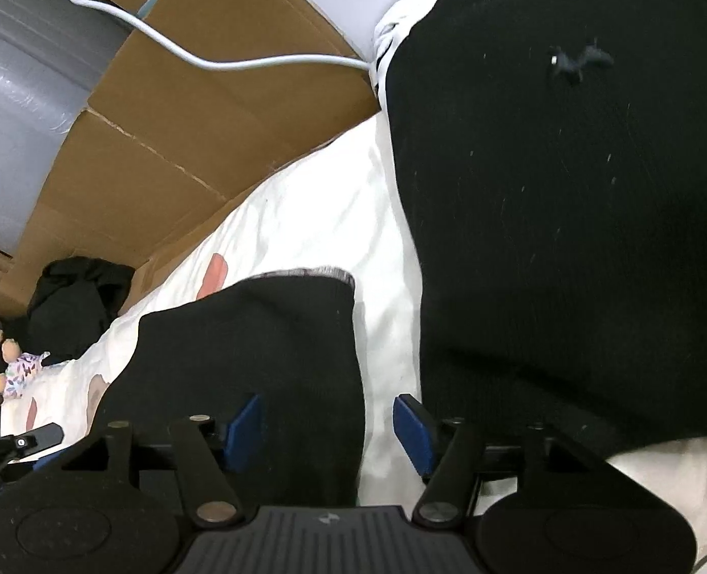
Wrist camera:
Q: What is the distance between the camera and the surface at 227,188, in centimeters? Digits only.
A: 41.2
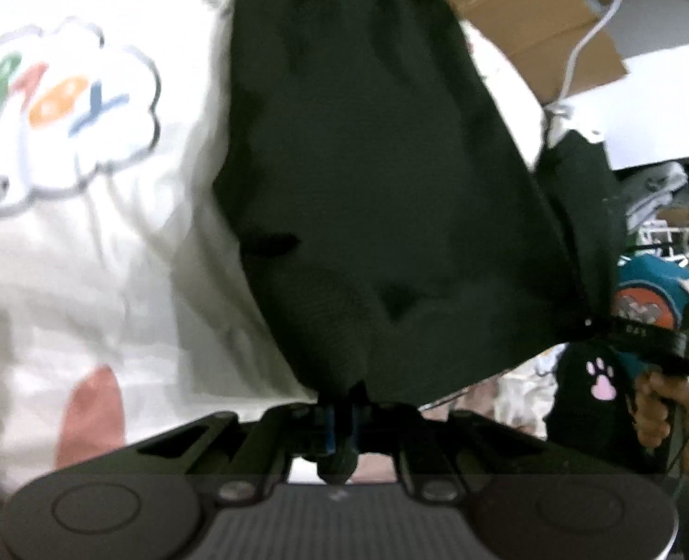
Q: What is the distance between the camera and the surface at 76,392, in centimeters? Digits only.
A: 13.7
